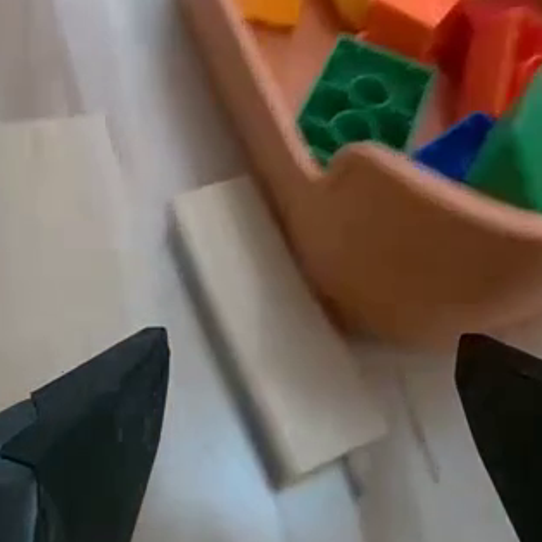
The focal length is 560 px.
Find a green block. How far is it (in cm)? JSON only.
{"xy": [370, 90], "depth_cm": 16.5}
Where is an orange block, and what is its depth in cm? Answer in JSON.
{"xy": [413, 6], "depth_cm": 16.7}
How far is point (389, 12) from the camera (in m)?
0.168
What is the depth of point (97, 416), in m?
0.072
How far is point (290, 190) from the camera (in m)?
0.126
